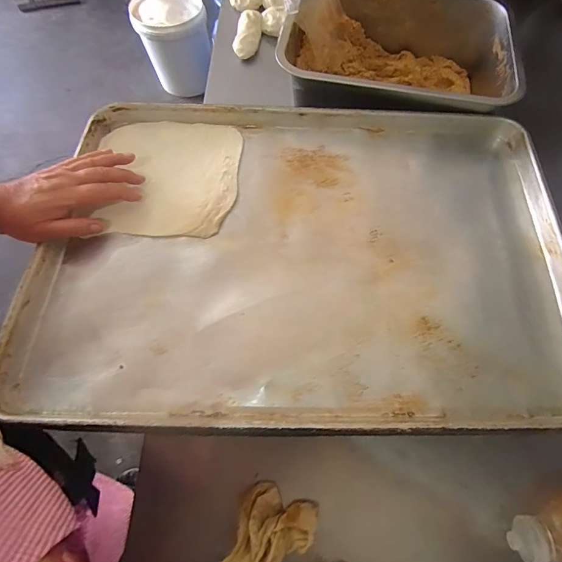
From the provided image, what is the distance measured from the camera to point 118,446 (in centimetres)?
124.9

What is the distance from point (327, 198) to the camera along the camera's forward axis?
0.47 meters

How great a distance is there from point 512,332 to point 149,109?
0.55 meters

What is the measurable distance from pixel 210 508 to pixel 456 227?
437mm

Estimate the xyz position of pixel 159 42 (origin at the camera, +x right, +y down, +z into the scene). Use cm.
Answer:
(-50.5, -101.1, 151.6)

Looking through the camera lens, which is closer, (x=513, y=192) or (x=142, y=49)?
(x=513, y=192)

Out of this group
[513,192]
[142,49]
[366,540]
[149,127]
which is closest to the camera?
[366,540]

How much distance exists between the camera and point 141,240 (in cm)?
45.7

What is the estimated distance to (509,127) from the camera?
0.47m

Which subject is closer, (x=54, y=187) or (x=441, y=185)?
(x=54, y=187)

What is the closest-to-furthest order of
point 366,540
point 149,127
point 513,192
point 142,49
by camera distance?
point 366,540 < point 513,192 < point 149,127 < point 142,49

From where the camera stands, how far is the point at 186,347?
41.0 cm

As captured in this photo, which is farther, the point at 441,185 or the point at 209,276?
the point at 441,185

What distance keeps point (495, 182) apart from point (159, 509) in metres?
0.58

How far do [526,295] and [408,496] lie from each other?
0.26m

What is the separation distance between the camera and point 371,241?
441 mm

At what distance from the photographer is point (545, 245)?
42.0cm

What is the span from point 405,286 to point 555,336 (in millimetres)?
174

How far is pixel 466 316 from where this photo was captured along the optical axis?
403mm

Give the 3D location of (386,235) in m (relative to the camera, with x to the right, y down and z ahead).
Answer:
(0.134, -0.059, 0.444)

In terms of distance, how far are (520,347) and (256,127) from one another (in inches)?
17.44

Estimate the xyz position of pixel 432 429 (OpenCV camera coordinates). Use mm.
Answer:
(140, 134, 337)

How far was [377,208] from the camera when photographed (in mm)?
461
